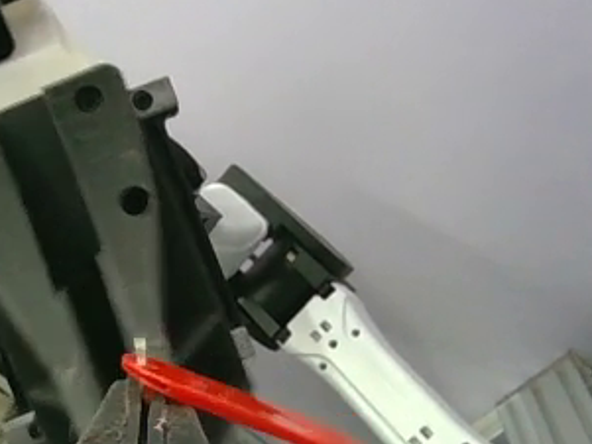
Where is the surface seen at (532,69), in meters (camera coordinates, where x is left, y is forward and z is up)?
(-0.193, 0.687, 0.125)

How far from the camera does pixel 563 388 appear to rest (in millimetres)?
778

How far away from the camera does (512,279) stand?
0.771 meters

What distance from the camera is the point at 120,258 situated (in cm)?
18.5

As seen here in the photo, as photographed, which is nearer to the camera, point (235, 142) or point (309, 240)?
point (309, 240)

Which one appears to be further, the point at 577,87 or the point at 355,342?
the point at 577,87

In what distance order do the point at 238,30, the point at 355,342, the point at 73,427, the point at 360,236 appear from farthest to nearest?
the point at 360,236, the point at 238,30, the point at 355,342, the point at 73,427

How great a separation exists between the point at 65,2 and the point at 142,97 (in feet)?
1.622

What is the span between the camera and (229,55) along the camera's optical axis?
2.249 ft

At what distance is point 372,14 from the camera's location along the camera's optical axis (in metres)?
0.671

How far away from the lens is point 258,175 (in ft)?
2.418

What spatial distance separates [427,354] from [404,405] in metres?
0.272

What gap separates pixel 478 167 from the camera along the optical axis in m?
0.725

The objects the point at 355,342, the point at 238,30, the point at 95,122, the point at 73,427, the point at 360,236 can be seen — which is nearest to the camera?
the point at 73,427

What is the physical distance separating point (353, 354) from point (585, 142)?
0.300 meters

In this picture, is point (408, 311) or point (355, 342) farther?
point (408, 311)

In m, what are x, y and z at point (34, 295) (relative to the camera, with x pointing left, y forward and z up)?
(0.064, 0.182, -0.018)

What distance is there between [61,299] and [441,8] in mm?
550

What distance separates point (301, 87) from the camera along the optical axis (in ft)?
2.286

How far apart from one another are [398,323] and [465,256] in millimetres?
95

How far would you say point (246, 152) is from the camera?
0.722 metres

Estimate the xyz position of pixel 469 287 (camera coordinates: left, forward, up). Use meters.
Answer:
(-0.165, 0.775, -0.065)

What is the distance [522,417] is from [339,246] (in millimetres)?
251
